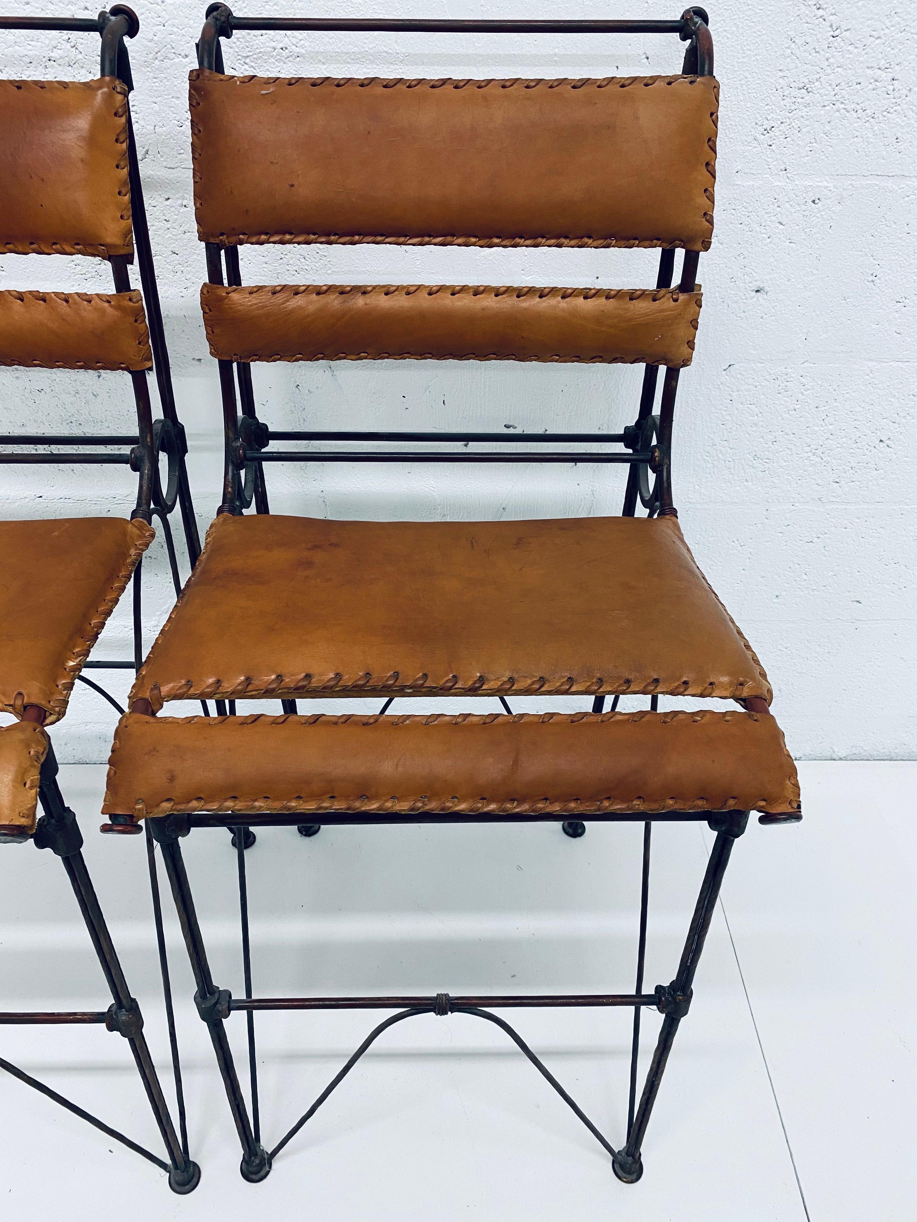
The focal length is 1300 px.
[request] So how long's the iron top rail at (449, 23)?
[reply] Around 384 mm.
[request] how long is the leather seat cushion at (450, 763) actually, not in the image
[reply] Around 460 mm.
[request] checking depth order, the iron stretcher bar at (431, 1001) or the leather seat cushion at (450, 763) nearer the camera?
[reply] The leather seat cushion.
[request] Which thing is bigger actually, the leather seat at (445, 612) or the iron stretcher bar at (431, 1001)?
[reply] The leather seat.
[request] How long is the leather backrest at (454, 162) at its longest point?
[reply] Around 426 mm.
